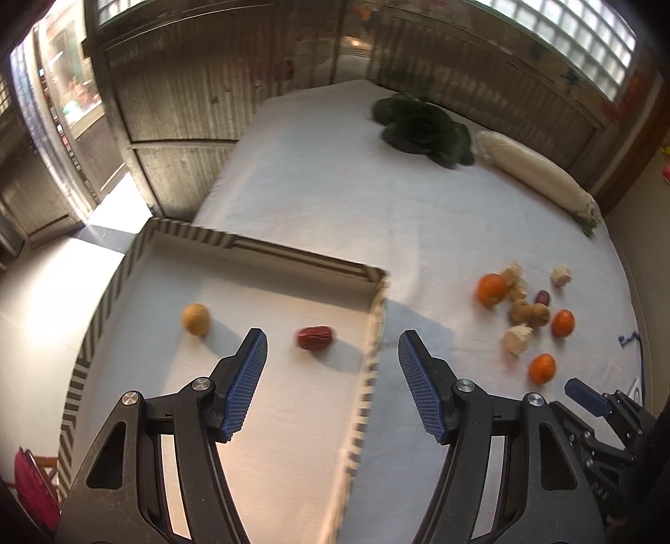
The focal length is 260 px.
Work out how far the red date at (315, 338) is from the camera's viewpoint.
17.8 centimeters
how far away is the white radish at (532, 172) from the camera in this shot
32.7 centimeters
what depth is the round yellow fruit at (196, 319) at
17.1 centimeters
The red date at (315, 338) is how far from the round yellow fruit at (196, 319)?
9.0 centimeters
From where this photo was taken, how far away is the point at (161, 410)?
6.3 centimeters
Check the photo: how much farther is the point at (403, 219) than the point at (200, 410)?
20.7 centimeters
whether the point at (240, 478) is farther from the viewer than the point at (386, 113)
no
